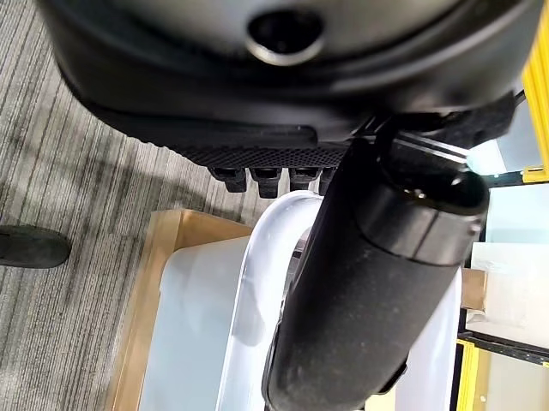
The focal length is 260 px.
**So how far away from us is the spot at pixel (9, 78) in this picture? [millimetres] Tell me briefly.**
Roughly 401 millimeters from the viewpoint.

**the depth at the spot at pixel (521, 44)? [millimetres] Answer in a sentence.**
The depth is 43 millimeters.

**The spot at pixel (521, 44) to the spot at pixel (9, 78), how far? [millimetres] Answer in a sentence.**
I get 631 millimeters.

**So how far away from us is the spot at pixel (419, 138) in this picture? [millimetres] Tell me briefly.**
Maybe 64 millimeters.

**Quick one: depth of the spot at pixel (195, 128)? [millimetres] Tell me briefly.**
62 millimeters, roughly.

**the depth at the spot at pixel (25, 20)? [millimetres] Answer in a sentence.**
The depth is 408 millimeters.

